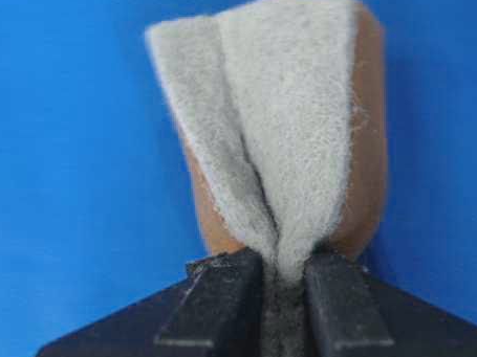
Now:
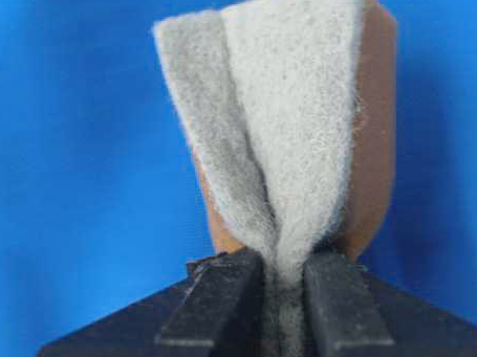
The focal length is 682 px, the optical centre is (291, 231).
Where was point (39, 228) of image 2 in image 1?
out of view
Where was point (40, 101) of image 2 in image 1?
out of view
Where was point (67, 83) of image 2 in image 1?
out of view
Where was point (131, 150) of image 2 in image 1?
out of view
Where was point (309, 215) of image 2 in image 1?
moved
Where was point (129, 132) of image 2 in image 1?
out of view
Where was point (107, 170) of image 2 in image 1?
out of view
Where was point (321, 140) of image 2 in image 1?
moved
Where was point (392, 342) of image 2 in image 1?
on the gripper
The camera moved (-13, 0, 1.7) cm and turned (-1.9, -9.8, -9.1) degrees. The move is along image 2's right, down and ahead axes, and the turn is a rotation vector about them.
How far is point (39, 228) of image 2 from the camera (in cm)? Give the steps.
Match in image 1: out of view, so can't triangulate
Depth ≈ 19.3 cm
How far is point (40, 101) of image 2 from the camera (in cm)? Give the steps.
Match in image 1: out of view, so can't triangulate
Depth ≈ 20.0 cm
